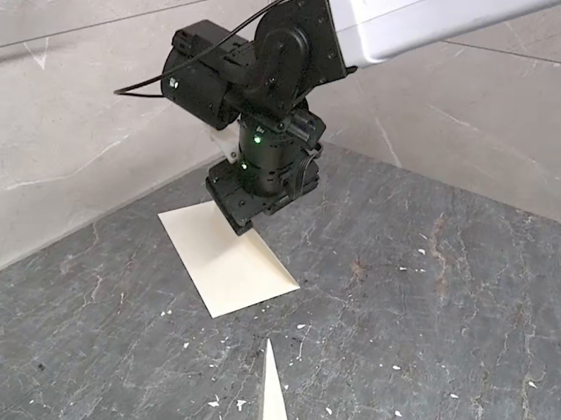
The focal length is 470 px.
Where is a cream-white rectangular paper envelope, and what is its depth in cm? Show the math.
Location: (236, 270)
Edge pixels: (188, 272), (259, 235)
Span in the image = √((259 - 188)² + (272 - 235)²) = 80 px
True span ≈ 10.6 cm
Distance from the camera = focal length · true span / span in the image = 470 · 10.6 / 80 = 62.3 cm
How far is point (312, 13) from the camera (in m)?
0.325
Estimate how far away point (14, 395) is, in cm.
44.0
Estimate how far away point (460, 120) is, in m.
0.750
